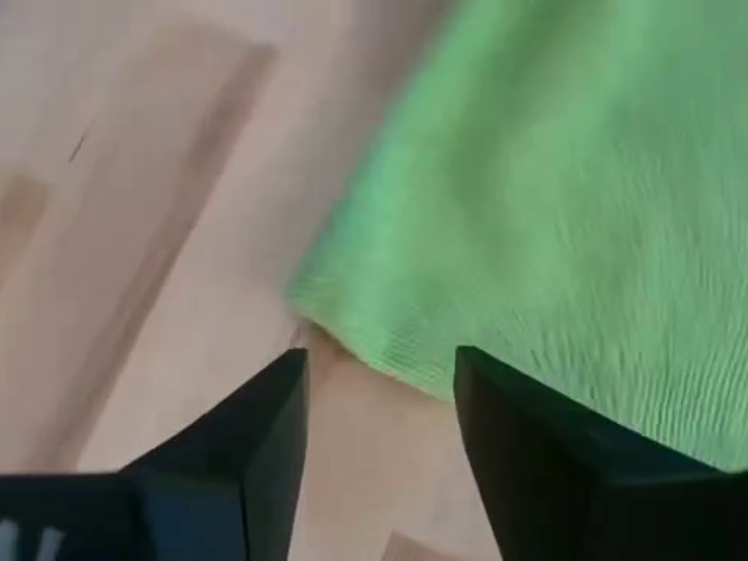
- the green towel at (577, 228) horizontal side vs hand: Right.
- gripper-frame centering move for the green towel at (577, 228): Right by 5.6 centimetres, up by 2.2 centimetres.
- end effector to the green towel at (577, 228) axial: 3.7 centimetres.
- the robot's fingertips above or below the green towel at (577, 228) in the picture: Below.
